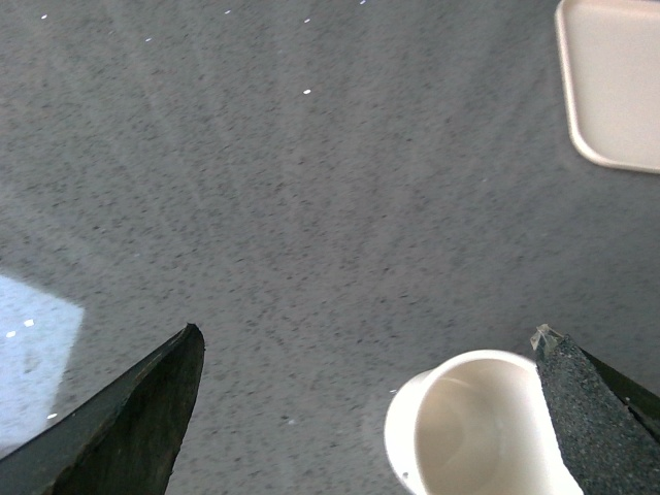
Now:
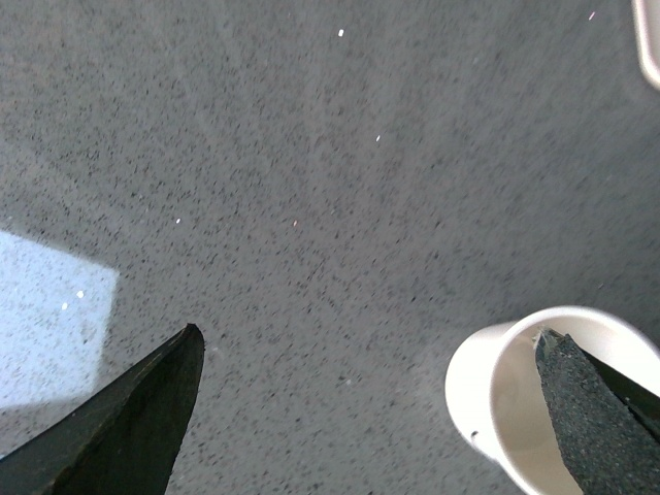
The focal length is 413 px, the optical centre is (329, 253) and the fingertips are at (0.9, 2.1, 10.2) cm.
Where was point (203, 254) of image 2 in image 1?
[158, 288]
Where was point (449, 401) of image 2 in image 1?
[387, 444]
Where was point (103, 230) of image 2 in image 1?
[61, 260]
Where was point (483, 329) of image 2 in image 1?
[422, 373]
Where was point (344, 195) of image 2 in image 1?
[300, 239]
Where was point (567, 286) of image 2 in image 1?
[505, 334]
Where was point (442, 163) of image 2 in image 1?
[393, 214]
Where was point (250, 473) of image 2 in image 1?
out of view
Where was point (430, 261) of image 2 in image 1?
[377, 305]
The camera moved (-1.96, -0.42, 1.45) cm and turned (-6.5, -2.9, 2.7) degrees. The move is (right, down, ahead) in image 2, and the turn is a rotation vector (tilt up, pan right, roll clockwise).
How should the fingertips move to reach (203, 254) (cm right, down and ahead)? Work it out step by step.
In image 1: (158, 288)
Lens distortion: small
Corrected for the turn = (158, 288) rotated by (6.5, 2.9, -2.7) degrees = (183, 248)
Disparity in x = 183 - 203 = -20 px
Pixels from centre = 183 - 329 = -146 px
Depth = (focal length · move right - pixels from centre · move ahead) / disparity = (413 · (-1.96) - (-146) · 1.45) / (-20) = (-809.48 - (-211.7)) / (-20) = -597.78 / (-20) = 29.9 cm
Right of the camera = (x - centre x) · depth / focal length = (203 - 329) · 29.9 / 413 = -9.1 cm
Down from the camera = (y - centre y) · depth / focal length = (254 - 253) · 29.9 / 413 = 0.1 cm
Offset = (right, down, depth) - fingertips = (-9.1, 0.1, 29.9) - (0.9, 2.1, 10.2) = (-10.0, -2.0, 19.7) cm
Between the fingers? no
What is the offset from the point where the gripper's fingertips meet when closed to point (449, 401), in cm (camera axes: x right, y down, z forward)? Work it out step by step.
In image 1: (387, 444)
Lens distortion: small
Corrected for the turn = (387, 444) rotated by (6.5, 2.9, -2.7) degrees = (413, 388)
Disparity in x = 413 - 449 = -36 px
Pixels from centre = 413 - 329 = 84 px
Depth = (focal length · move right - pixels from centre · move ahead) / disparity = (413 · (-1.96) - 84 · 1.45) / (-36) = (-809.48 - 121.8) / (-36) = -931.28 / (-36) = 25.9 cm
Right of the camera = (x - centre x) · depth / focal length = (449 - 329) · 25.9 / 413 = 7.5 cm
Down from the camera = (y - centre y) · depth / focal length = (401 - 253) · 25.9 / 413 = 9.3 cm
Offset = (right, down, depth) - fingertips = (7.5, 9.3, 25.9) - (0.9, 2.1, 10.2) = (6.6, 7.2, 15.7) cm
Between the fingers? no
